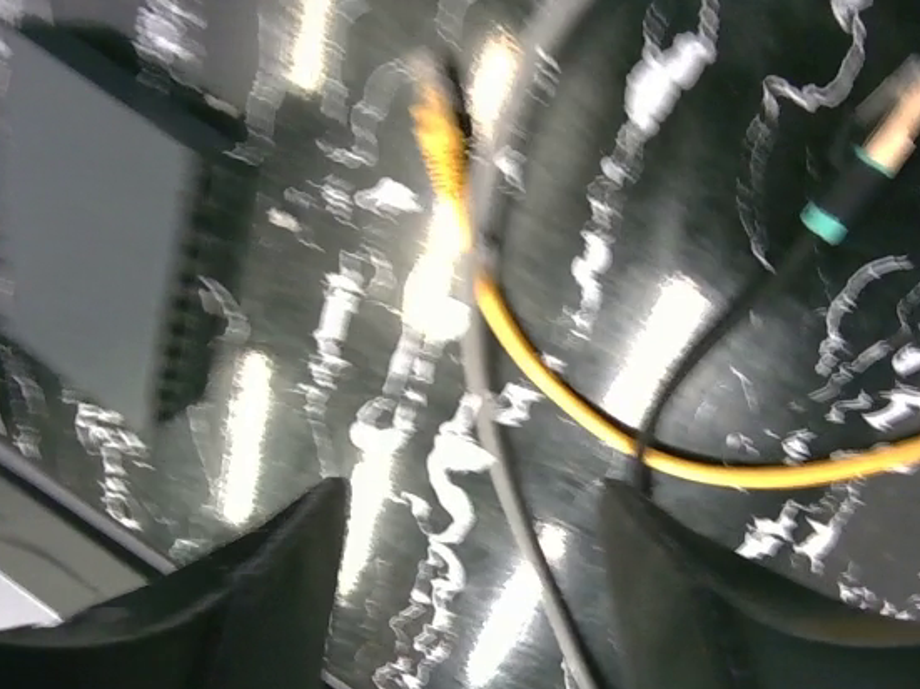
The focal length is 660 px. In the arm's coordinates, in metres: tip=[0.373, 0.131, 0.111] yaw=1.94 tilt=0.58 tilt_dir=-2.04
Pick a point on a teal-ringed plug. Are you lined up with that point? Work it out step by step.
Teal-ringed plug: at (882, 134)
Spot straight below the gripper: (589, 346)
Offset right in the picture ≈ 0.075 m
Offset up in the picture ≈ 0.073 m
Picture right, in the arm's axes = (cos(yaw), sin(yaw)) = (cos(1.94), sin(1.94)) = (-0.361, 0.933)
Picture up, in the arm's axes = (-sin(yaw), cos(yaw)) = (-0.933, -0.361)
Move = offset right · picture right + offset up · picture up = 0.075 · (-0.361, 0.933) + 0.073 · (-0.933, -0.361) = (-0.095, 0.044) m
New position = tip + move = (0.373, 0.131) + (-0.095, 0.044) = (0.278, 0.175) m
Distance to move = √((-0.095)² + 0.044²) = 0.105 m
Lined up (within 0.02 m)? 0.105 ≥ 0.02, so no
